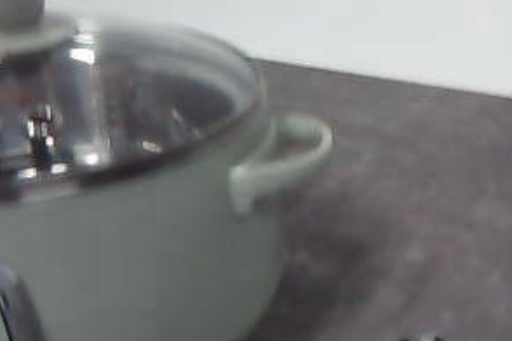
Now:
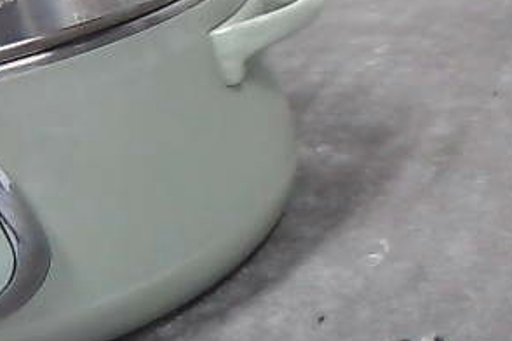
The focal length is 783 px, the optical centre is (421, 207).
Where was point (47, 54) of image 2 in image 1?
[81, 189]
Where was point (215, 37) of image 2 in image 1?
[233, 177]
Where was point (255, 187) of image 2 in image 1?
[240, 306]
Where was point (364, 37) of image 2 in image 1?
[355, 142]
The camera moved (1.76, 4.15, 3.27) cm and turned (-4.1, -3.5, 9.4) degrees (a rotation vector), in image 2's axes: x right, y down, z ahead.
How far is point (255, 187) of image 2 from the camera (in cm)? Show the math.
In image 1: (240, 306)
Lens distortion: small
Without the rotation = (240, 306) rotated by (4.1, 3.5, -9.4) degrees = (304, 273)
Shift in y = 273 - 187 = 86 px
Pixels from centre = 273 - 207 = 66 px
Depth = (focal length * move down - pixels from centre * move ahead) / shift = (783 * 4.15 - 66 * 3.27) / 86 = (3249.45 - 215.82) / 86 = 3033.63 / 86 = 35.3 cm
